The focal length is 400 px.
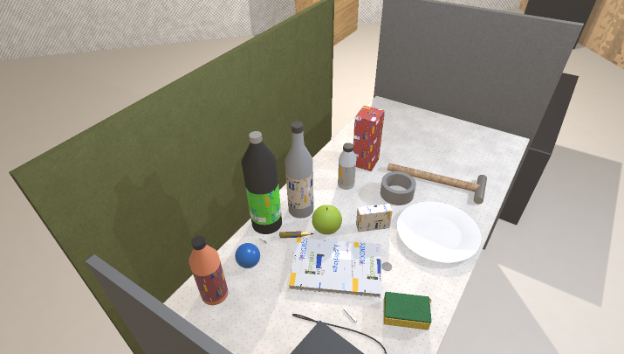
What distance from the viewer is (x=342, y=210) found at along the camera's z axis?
3.906 feet

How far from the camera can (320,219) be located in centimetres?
107.2

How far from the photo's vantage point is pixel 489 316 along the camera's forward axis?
1590 mm

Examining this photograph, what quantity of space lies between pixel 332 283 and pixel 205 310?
1.035 feet

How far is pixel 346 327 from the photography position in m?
0.91

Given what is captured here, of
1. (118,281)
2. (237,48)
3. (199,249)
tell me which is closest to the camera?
(118,281)

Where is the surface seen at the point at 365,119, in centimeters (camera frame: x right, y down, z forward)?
(16.0, -17.3, 121.0)

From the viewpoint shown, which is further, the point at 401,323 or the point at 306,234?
the point at 306,234

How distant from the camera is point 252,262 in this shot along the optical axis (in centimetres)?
100.0

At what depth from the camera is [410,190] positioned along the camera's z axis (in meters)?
1.18

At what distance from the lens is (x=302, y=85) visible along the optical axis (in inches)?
62.72

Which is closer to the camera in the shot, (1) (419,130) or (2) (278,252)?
(2) (278,252)

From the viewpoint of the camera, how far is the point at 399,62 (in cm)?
155.3

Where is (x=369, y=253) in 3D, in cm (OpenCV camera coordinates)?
(15.1, 20.1, 104.9)

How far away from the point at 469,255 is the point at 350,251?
1.006 feet

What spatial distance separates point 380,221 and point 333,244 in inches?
5.77

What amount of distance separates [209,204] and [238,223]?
22.6cm
